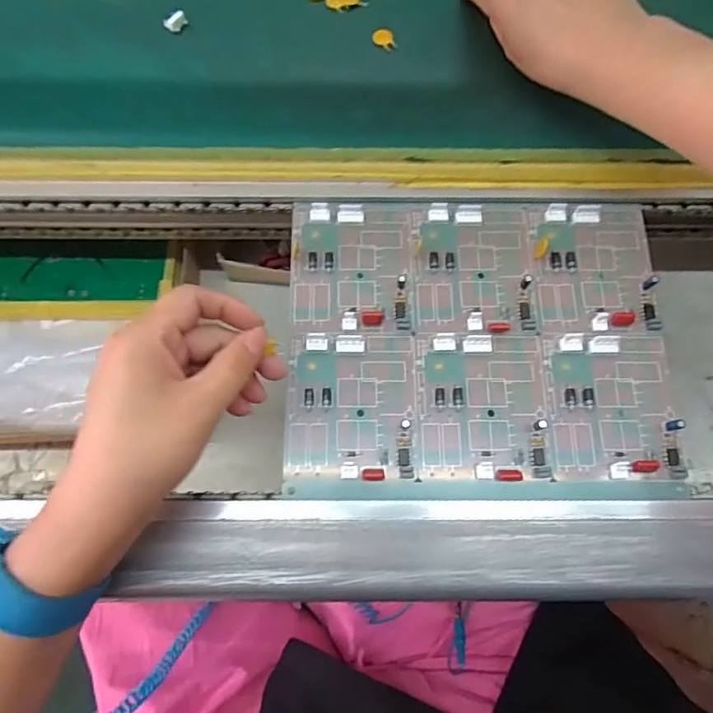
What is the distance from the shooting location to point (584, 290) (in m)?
0.324

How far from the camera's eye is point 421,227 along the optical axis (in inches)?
13.10

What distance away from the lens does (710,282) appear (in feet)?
1.430

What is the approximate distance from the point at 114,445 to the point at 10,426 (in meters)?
0.222

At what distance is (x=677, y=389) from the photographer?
1.349 feet

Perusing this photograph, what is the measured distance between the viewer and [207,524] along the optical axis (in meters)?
0.277

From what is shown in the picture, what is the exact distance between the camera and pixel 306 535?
271 mm

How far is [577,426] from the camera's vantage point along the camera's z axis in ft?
0.984

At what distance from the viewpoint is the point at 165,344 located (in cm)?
23.9

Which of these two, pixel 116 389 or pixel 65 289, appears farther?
pixel 65 289

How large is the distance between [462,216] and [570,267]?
7.3 centimetres

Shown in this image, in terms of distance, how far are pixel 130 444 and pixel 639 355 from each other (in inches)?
10.78

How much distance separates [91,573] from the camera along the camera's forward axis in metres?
0.219

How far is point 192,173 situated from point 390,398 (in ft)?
0.599

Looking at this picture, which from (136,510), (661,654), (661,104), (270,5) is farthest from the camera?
(661,654)

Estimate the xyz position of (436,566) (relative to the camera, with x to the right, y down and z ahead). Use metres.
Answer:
(0.040, 0.105, 0.270)

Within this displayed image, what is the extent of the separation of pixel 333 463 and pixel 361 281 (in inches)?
4.31

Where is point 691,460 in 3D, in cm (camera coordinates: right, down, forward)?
(24.5, 7.6, 39.4)

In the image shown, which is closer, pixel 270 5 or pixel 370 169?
pixel 370 169

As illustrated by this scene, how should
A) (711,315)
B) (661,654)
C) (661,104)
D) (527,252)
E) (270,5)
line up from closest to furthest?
(661,104)
(527,252)
(270,5)
(711,315)
(661,654)

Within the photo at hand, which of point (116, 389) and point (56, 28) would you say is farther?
point (56, 28)

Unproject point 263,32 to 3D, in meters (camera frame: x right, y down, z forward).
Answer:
(-0.062, -0.216, 0.359)

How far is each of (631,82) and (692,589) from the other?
264 mm
